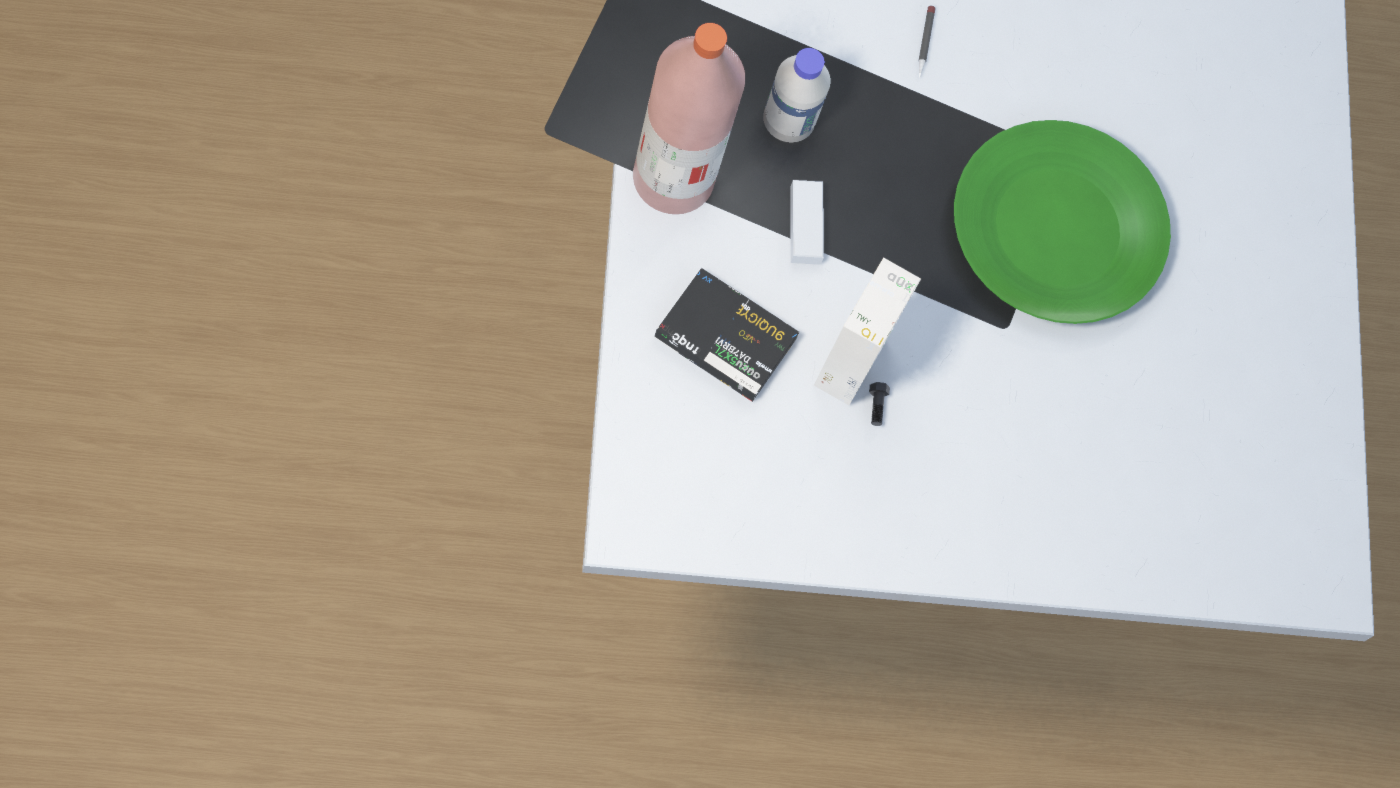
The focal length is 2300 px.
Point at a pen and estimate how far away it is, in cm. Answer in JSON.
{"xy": [926, 38], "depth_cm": 254.6}
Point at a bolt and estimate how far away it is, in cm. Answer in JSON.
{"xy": [878, 401], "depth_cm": 238.6}
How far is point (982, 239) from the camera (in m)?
2.469
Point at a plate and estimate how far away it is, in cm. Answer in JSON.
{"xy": [1062, 221], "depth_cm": 249.6}
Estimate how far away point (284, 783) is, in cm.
308.0
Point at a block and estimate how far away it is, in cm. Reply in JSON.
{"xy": [806, 222], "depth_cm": 243.8}
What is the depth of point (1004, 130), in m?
2.503
